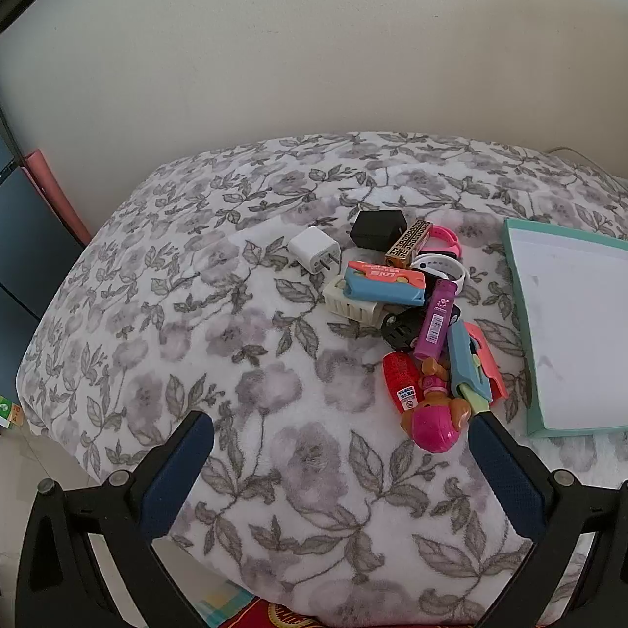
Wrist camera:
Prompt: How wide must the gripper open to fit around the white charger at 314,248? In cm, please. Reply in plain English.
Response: Just about 4.4 centimeters.

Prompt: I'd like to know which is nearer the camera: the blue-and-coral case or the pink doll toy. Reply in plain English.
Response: The pink doll toy is nearer.

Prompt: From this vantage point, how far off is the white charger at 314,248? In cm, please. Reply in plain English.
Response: Somewhere near 30.8 centimeters.

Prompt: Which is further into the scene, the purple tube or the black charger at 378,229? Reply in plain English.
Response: The black charger is the more distant one.

